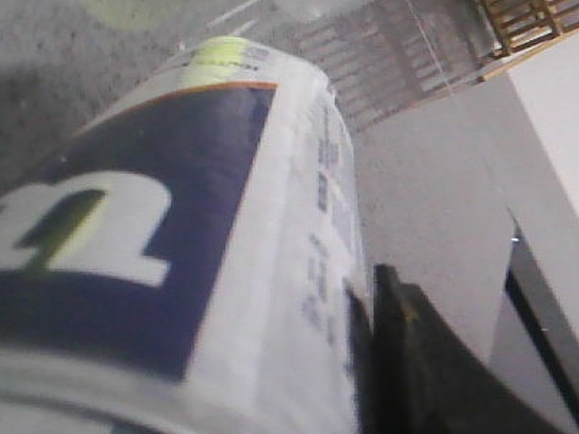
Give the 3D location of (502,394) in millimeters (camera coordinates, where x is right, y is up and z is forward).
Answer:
(25, -21, 84)

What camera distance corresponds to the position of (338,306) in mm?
110

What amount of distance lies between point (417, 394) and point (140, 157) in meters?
0.06

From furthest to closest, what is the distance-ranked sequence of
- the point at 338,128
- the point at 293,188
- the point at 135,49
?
the point at 135,49 > the point at 338,128 > the point at 293,188

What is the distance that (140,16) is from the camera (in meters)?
0.36

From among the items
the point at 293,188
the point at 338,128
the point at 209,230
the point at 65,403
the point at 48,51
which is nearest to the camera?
the point at 65,403

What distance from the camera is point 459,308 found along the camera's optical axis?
62.6 centimetres

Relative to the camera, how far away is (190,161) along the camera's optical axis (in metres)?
0.12

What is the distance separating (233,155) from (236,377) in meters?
0.05

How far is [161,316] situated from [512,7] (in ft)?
4.41

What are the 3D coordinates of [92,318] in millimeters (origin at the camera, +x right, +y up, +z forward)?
(-21, -11, 80)

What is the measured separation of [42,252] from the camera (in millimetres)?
91

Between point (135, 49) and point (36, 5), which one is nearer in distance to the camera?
point (36, 5)

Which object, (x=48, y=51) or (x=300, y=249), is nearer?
(x=300, y=249)

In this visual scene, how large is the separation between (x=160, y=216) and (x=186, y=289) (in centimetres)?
1.6

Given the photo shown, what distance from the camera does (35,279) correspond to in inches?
3.37

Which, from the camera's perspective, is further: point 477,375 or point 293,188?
point 293,188

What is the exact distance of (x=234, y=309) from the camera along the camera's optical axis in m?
0.09

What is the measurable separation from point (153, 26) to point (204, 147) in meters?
0.27

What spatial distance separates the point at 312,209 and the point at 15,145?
179 millimetres

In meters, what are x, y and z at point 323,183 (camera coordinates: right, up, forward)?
(0.007, 0.006, 0.134)

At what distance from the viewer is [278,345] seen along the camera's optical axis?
0.291 feet

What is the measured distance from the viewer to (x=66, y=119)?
0.963 ft
